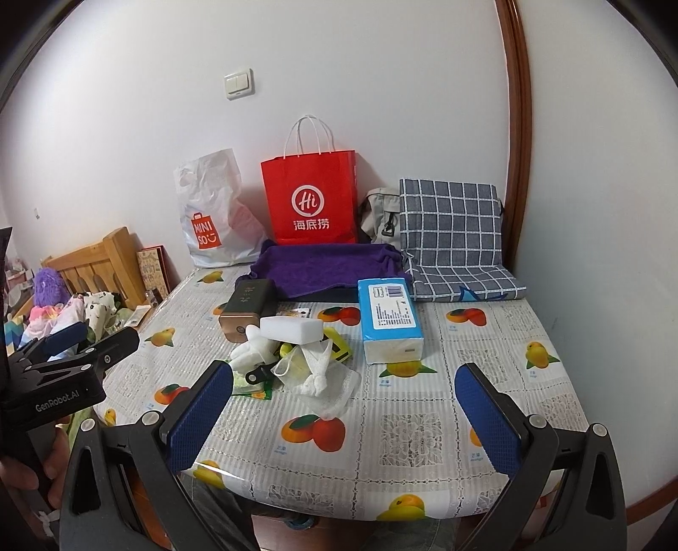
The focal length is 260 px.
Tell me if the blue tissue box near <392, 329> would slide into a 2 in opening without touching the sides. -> No.
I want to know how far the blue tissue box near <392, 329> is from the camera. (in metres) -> 0.374 m.
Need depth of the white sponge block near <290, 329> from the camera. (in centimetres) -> 33.9 cm.
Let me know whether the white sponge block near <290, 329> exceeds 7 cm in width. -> No.
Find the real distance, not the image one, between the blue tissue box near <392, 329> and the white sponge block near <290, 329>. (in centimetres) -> 14.5 cm.
